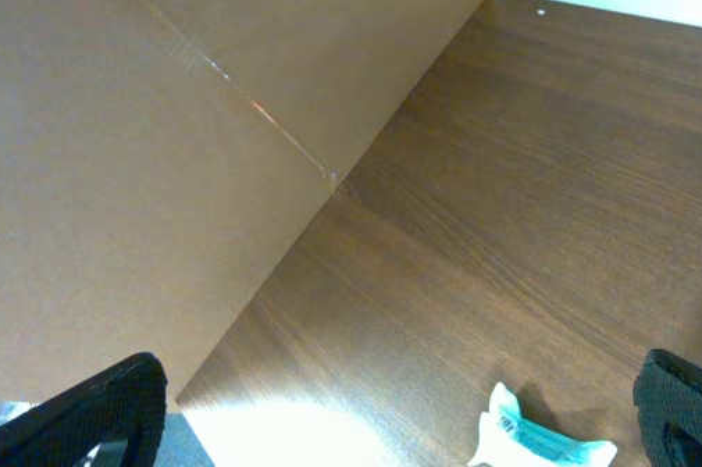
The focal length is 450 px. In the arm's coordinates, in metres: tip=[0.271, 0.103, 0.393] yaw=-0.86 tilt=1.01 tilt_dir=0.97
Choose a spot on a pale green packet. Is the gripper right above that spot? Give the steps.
Pale green packet: at (517, 445)
Spot straight below the gripper: (576, 445)
Offset right in the picture ~ -0.049 m
Offset up in the picture ~ 0.000 m
Picture right, in the arm's axes = (cos(yaw), sin(yaw)) = (cos(-0.86), sin(-0.86)) = (0.652, -0.758)
Picture up, in the arm's axes = (-sin(yaw), cos(yaw)) = (0.758, 0.652)
Move = offset right * picture right + offset up * picture up = -0.049 * (0.652, -0.758) + 0.000 * (0.758, 0.652) = (-0.032, 0.037) m
Goal = tip + move = (0.271, 0.103) + (-0.032, 0.037) = (0.239, 0.140) m
Length of the move = sqrt((-0.032)**2 + 0.037**2) = 0.049 m
Lined up (within 0.02 m)? 0.049 >= 0.02, so no
